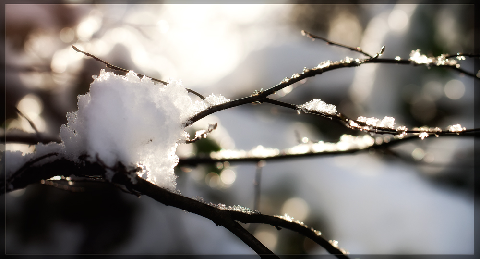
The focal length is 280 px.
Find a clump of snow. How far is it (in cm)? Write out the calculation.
Pixel: (132, 124)
Edges: (61, 127), (227, 100)
Span in the image = sqrt((227 - 61)**2 + (127 - 100)**2) = 168 px
Physical span ~ 9.5 cm
Distance = focal length * physical span / span in the image = 280 * 9.5 / 168 = 15.8 cm
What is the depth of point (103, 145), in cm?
15.0
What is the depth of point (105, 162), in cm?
14.7
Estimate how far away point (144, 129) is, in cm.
16.0
